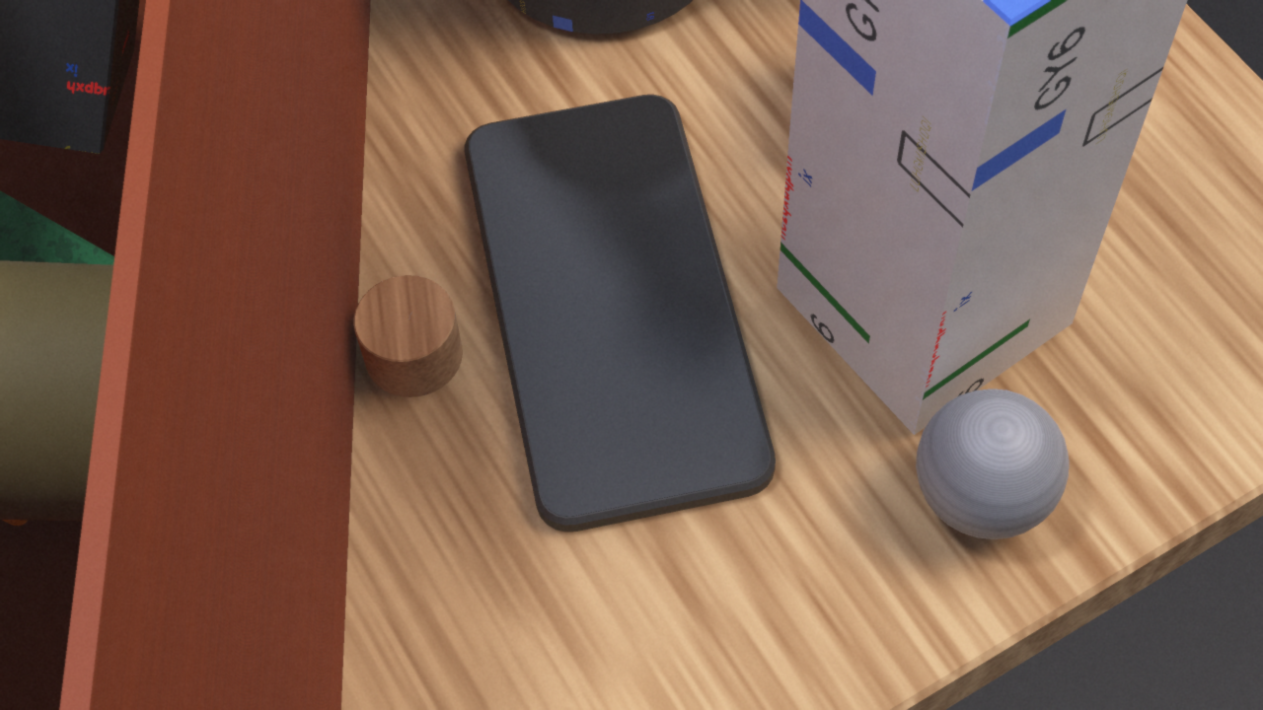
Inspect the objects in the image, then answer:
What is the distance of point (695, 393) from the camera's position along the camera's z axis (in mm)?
549

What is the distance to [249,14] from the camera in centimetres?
42.9

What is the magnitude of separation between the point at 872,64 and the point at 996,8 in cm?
6.0

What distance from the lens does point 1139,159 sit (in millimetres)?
598

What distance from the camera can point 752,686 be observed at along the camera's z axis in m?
0.511

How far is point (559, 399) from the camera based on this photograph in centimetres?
54.9

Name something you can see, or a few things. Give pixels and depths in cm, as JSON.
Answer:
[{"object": "phone", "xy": [615, 315], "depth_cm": 56.3}, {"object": "ball", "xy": [992, 463], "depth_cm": 49.9}]

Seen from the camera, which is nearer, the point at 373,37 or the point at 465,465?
the point at 465,465

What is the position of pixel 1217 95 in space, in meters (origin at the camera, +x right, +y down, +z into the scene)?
(0.196, -0.087, 0.610)

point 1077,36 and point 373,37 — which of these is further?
point 373,37

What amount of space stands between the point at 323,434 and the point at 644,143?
158mm

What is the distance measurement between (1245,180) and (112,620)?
1.384 feet

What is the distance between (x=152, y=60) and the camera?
34.6cm

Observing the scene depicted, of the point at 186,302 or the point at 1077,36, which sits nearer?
the point at 186,302

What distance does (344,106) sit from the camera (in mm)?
569

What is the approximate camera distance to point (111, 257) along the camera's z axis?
1.517ft

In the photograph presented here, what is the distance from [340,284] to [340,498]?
65mm

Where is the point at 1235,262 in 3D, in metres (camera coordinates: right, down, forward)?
(0.191, -0.029, 0.577)
